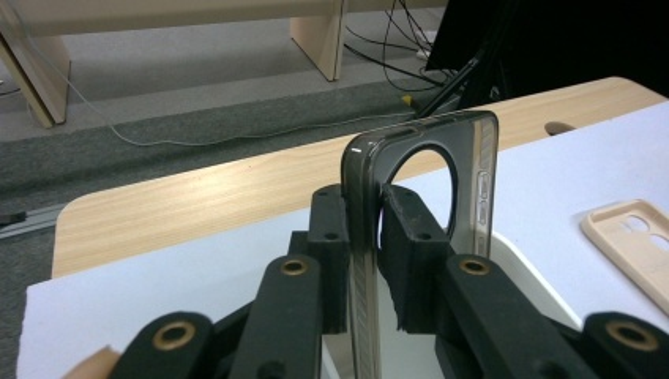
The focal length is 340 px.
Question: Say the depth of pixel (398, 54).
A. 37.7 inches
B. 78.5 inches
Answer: B

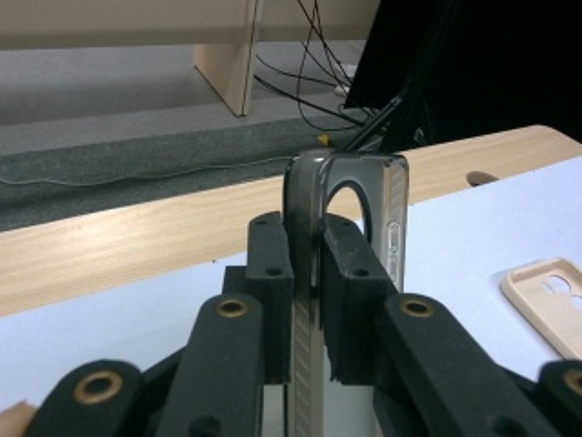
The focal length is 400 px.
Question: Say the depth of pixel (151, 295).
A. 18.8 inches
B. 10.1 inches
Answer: B

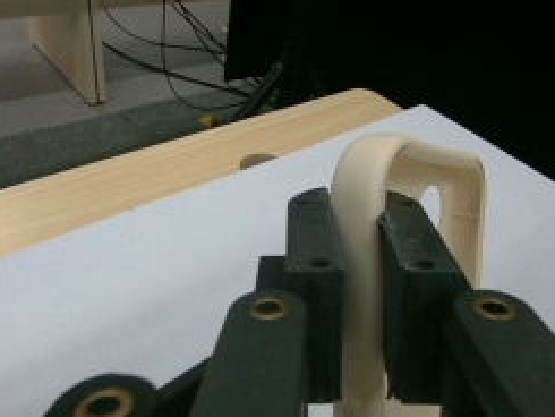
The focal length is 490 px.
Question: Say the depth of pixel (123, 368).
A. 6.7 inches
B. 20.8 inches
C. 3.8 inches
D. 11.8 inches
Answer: D

